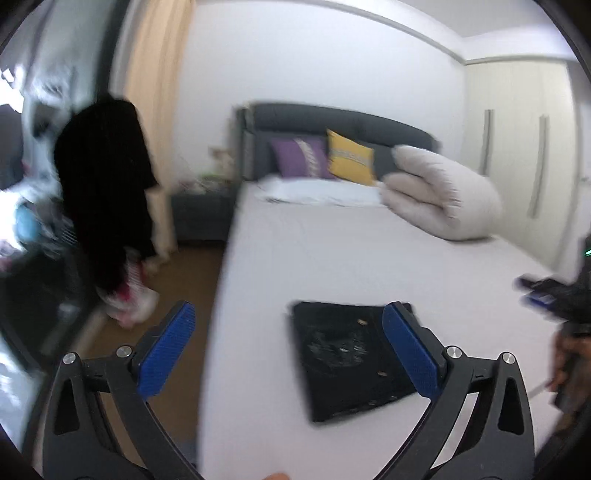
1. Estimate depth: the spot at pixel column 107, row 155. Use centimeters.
62.4 centimeters
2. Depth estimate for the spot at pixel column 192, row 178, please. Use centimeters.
169.6 centimeters
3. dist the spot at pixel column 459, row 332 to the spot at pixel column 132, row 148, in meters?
1.320 meters
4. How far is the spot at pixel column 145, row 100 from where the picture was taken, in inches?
35.3 inches
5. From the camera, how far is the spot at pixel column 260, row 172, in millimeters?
1674 millimeters
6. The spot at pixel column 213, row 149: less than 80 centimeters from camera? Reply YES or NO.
NO
